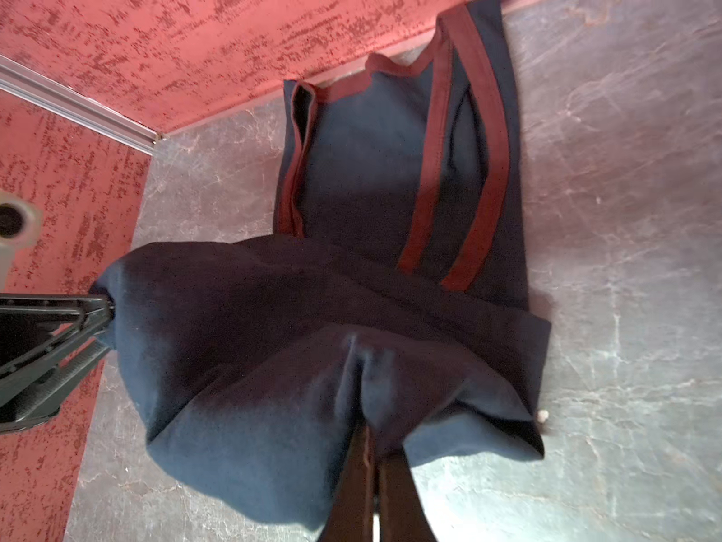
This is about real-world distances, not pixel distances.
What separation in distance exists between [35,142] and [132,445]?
1.573 ft

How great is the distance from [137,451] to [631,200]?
604mm

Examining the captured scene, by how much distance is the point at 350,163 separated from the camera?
30.3 cm

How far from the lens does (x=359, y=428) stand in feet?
0.288

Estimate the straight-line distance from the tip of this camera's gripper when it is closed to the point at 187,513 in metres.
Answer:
0.388

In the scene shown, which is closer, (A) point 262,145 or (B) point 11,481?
(A) point 262,145

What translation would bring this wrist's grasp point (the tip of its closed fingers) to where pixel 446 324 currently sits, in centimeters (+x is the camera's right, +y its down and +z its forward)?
(5.6, -1.5, 11.1)

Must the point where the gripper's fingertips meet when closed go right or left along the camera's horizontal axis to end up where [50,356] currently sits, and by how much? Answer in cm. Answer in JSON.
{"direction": "left", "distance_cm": 17.9}

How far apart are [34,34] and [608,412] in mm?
697

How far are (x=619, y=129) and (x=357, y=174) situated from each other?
201 millimetres

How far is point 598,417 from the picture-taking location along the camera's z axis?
169mm

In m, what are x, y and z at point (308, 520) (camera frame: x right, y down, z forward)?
(-0.015, 0.067, 0.090)

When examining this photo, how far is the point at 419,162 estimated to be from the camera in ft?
0.856

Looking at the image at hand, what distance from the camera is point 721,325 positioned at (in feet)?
0.484

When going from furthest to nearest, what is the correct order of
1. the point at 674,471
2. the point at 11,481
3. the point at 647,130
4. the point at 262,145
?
the point at 11,481 > the point at 262,145 > the point at 647,130 > the point at 674,471

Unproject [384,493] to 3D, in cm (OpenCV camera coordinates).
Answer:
(0.5, 4.5, 6.7)

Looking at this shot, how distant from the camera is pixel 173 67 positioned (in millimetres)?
416

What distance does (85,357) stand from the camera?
7.95 inches

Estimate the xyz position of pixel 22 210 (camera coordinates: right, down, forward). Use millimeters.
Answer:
(-250, -42, 232)

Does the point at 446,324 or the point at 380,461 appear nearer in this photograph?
the point at 380,461

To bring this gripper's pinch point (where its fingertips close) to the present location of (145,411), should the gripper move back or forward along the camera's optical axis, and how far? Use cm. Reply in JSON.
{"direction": "forward", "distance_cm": 3.6}

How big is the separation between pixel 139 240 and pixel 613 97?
2.196ft

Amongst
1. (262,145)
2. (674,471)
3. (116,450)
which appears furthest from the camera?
(116,450)

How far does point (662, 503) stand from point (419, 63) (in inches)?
12.98

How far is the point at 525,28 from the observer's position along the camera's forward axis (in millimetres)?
228

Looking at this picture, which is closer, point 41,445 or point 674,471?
point 674,471

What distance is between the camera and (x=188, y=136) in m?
0.515
